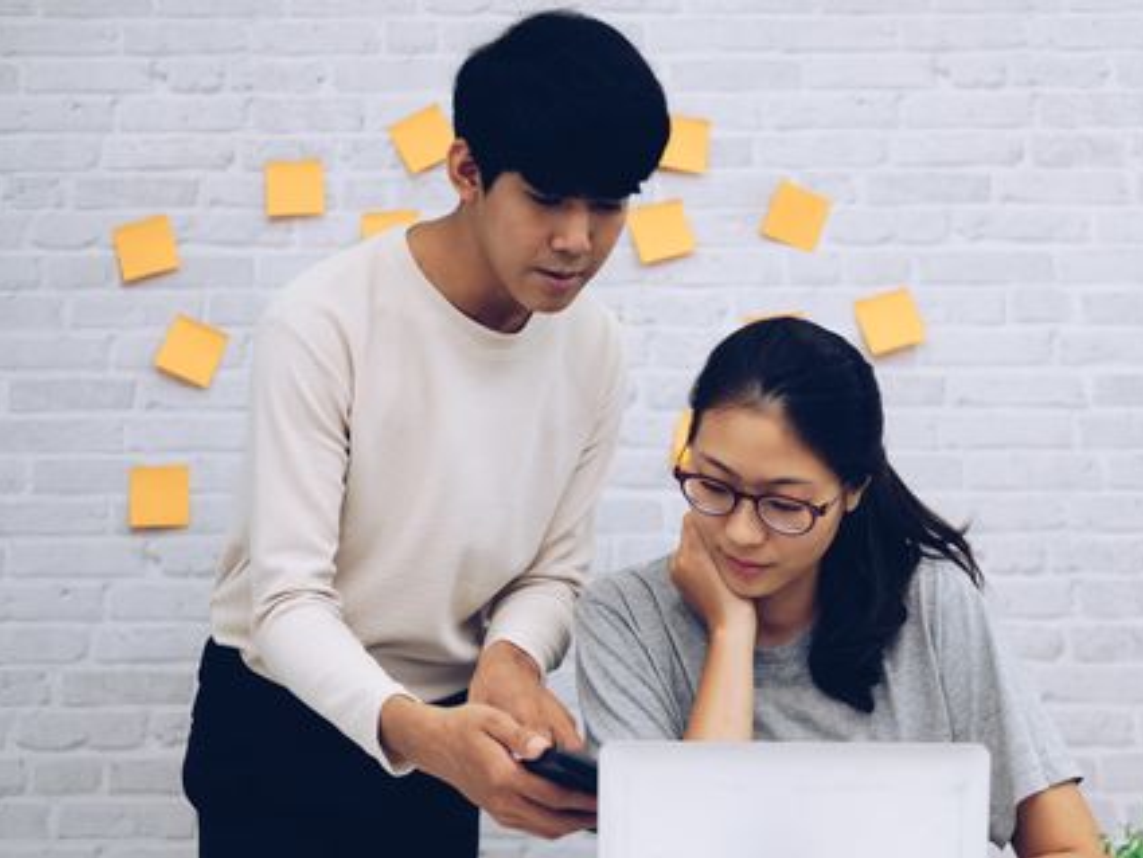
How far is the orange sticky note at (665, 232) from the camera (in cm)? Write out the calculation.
Edges: (630, 240), (690, 224)
Real size ≈ 9.1 cm
Size in pixels = √((690 − 630)² + (240 − 224)²) = 62 px
Focal length ≈ 1500 px
Distance = focal length × real size / size in pixels = 1500 × 9.1 / 62 = 220.2 cm
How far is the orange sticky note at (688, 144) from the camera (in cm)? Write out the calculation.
Edges: (685, 115), (685, 174)
Real size ≈ 8.8 cm
Size in pixels = 174 − 115 = 59 px
Distance = focal length × real size / size in pixels = 1500 × 8.8 / 59 = 223.7 cm
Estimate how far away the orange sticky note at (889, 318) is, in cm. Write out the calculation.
Edges: (857, 331), (921, 313)
Real size ≈ 9.7 cm
Size in pixels = √((921 − 857)² + (331 − 313)²) = 66 px
Distance = focal length × real size / size in pixels = 1500 × 9.7 / 66 = 220.5 cm
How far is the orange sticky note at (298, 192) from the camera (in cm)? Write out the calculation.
Edges: (263, 189), (325, 189)
Real size ≈ 9.0 cm
Size in pixels = 325 − 263 = 62 px
Distance = focal length × real size / size in pixels = 1500 × 9.0 / 62 = 217.7 cm
